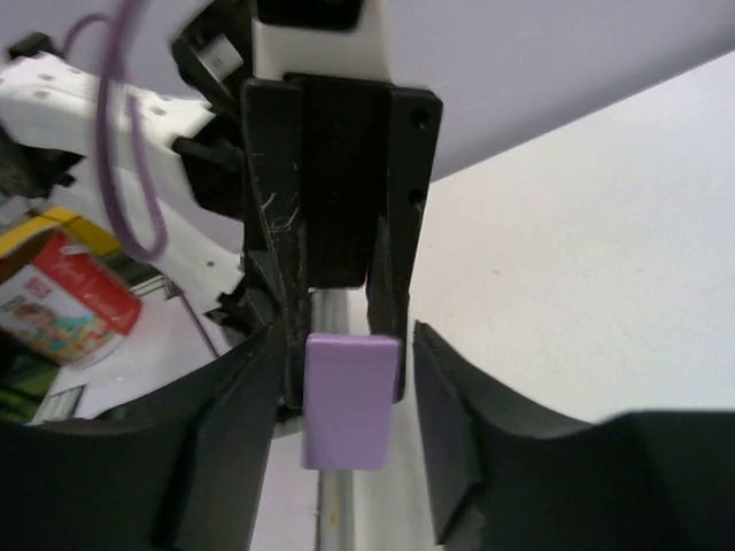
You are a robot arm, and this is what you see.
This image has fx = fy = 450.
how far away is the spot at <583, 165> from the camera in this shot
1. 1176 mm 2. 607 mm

2

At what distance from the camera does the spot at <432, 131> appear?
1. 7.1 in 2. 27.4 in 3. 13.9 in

1

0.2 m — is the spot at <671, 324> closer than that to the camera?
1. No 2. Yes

1

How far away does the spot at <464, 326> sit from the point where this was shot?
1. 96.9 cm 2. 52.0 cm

2

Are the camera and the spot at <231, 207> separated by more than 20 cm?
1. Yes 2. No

1

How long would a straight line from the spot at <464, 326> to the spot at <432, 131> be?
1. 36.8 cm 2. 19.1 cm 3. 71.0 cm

1

